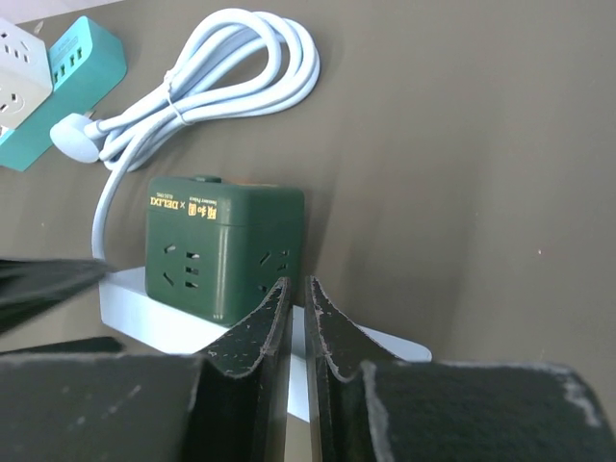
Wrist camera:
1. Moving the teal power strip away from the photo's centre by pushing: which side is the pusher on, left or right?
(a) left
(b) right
b
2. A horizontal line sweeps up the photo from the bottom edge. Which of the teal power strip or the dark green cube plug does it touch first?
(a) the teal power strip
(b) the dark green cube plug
b
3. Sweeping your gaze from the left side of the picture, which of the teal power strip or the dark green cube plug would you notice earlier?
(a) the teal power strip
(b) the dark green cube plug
a
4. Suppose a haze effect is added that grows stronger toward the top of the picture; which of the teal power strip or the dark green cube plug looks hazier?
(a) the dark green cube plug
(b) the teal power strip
b
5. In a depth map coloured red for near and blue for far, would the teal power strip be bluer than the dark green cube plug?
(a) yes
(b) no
a
